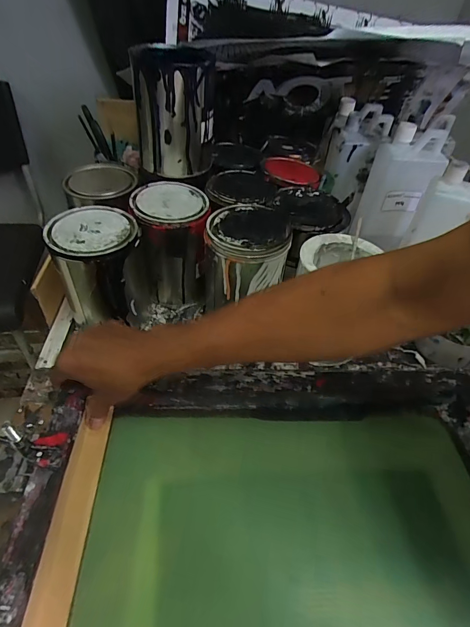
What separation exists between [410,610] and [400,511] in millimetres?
80

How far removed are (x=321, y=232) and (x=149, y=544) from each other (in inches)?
15.63

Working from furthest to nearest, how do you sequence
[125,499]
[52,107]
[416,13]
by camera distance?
[52,107], [416,13], [125,499]

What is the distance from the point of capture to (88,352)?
35.2 cm

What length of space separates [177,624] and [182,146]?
524 mm

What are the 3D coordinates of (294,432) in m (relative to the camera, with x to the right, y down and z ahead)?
(0.069, 0.138, 0.416)

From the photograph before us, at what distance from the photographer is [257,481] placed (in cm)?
37.9

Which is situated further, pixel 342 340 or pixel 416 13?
pixel 416 13

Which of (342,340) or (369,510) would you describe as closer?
(342,340)

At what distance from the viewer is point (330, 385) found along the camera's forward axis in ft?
1.430

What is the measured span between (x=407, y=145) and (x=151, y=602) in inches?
25.67

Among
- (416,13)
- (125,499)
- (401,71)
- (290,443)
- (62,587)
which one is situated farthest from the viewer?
(416,13)

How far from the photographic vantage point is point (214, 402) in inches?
17.06

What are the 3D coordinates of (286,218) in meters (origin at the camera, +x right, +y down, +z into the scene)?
(0.067, -0.123, 0.463)

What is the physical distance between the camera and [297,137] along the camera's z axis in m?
0.680

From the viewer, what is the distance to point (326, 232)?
0.466 metres

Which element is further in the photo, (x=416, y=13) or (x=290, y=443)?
(x=416, y=13)

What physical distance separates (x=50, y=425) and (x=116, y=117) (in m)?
0.550

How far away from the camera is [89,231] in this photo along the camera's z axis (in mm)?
424

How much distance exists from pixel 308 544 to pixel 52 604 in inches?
8.89

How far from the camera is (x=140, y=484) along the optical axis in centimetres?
36.7

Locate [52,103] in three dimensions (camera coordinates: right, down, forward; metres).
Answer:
(-0.383, -0.441, 0.751)

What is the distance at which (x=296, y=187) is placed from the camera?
52.6cm
